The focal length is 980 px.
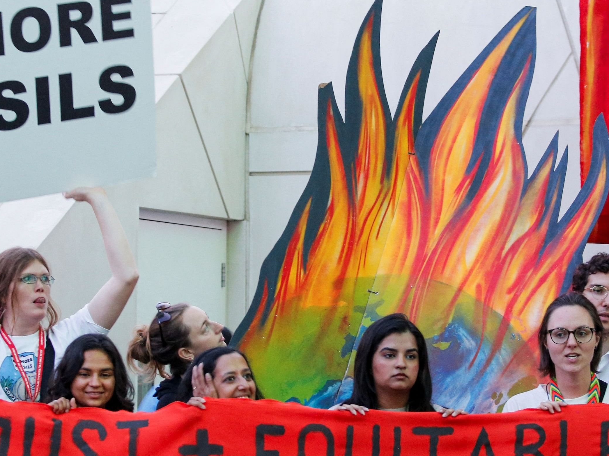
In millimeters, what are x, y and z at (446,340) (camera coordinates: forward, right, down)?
(5923, 852, 675)

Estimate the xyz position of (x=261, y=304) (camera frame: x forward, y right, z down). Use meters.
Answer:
(6.32, -0.28, 0.49)

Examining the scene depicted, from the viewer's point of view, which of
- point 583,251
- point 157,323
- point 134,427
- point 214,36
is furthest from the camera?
point 214,36

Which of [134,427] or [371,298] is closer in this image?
[134,427]

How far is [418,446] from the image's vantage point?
3310 mm

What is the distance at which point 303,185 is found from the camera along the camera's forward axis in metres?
7.61

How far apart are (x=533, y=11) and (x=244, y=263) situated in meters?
2.95

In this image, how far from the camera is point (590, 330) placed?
11.3 feet

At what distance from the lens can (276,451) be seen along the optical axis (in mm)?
3275

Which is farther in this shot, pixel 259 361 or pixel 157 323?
pixel 259 361

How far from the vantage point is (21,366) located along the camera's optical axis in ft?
11.5

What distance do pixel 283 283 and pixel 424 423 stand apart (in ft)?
10.3

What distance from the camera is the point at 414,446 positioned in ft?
10.9

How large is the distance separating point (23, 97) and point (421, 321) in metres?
3.19

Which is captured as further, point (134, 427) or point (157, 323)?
point (157, 323)

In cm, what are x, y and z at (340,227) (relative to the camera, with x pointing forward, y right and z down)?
(650, 24, -1)

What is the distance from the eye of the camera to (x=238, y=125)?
766cm

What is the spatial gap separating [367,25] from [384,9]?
94 cm

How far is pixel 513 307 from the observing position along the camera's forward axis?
5708mm

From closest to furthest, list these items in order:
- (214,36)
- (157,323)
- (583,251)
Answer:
(157,323)
(583,251)
(214,36)

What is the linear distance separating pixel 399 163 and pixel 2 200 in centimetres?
344

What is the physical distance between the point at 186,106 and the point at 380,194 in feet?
4.97

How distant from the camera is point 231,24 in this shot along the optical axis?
739 cm
